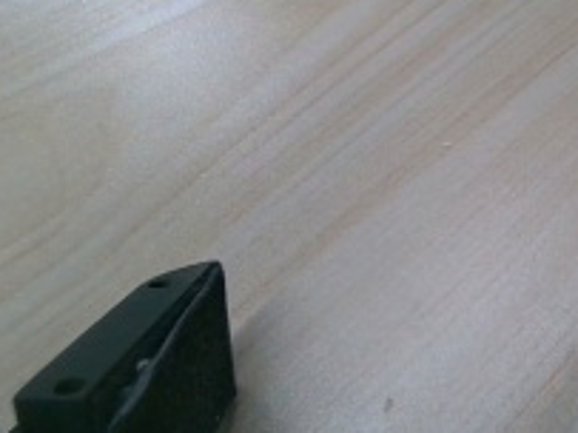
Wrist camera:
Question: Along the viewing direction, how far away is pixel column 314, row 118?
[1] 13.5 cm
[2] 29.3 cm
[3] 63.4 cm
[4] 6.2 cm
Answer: [1]

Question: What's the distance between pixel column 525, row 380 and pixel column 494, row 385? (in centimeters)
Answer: 0.5 cm

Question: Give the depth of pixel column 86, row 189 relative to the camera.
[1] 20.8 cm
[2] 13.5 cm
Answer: [2]

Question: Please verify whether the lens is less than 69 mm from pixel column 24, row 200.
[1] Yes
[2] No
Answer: [2]

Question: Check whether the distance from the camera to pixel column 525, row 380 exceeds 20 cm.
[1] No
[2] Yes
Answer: [1]

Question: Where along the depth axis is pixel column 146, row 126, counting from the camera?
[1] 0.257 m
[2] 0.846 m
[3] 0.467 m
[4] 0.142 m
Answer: [4]

